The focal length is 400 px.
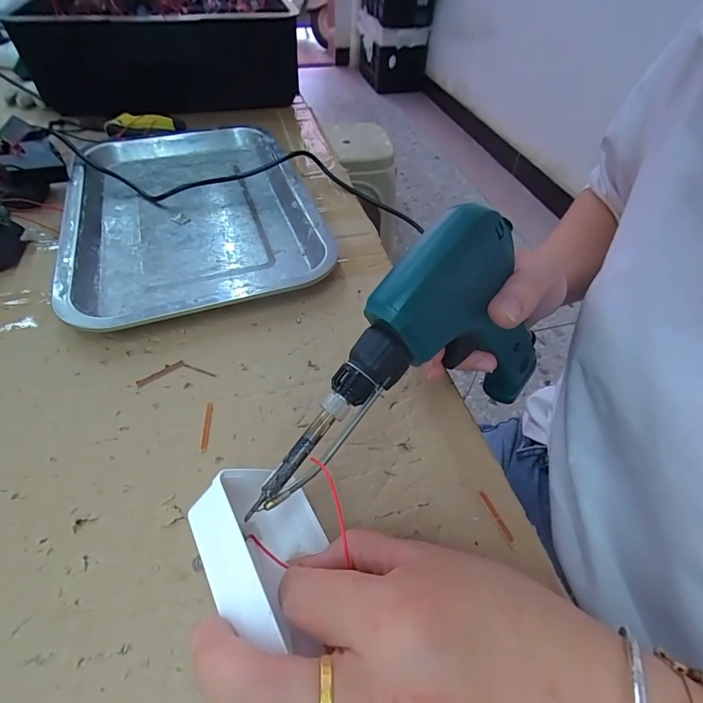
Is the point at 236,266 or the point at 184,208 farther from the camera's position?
the point at 184,208

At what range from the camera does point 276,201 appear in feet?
1.332

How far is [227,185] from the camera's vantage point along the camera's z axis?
41.1cm

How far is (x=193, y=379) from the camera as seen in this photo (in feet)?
0.859

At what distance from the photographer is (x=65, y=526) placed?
0.661ft

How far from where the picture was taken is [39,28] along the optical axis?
0.452m

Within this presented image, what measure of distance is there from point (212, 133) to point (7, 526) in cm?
44.4

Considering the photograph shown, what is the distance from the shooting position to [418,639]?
0.379 feet

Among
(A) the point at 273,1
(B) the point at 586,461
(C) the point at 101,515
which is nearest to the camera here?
(C) the point at 101,515

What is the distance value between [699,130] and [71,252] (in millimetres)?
415

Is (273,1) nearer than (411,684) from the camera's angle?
No

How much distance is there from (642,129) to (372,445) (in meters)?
0.280

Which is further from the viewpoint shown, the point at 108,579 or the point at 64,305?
the point at 64,305

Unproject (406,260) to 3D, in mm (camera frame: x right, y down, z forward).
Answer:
(26, -44, 190)

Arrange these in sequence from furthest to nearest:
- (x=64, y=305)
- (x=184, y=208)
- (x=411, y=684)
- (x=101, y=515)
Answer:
(x=184, y=208) > (x=64, y=305) > (x=101, y=515) > (x=411, y=684)

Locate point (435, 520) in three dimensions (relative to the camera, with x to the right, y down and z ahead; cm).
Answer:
(4.4, 8.9, 20.8)

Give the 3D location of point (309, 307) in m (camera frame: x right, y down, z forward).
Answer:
(-0.032, -0.034, 0.308)

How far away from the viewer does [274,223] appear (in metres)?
0.379

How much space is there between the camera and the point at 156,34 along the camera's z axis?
0.470 meters

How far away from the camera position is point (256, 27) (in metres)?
0.494

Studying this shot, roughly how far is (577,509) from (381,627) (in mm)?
193

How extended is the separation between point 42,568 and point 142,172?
39.5 cm

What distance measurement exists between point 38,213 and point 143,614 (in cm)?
36.1
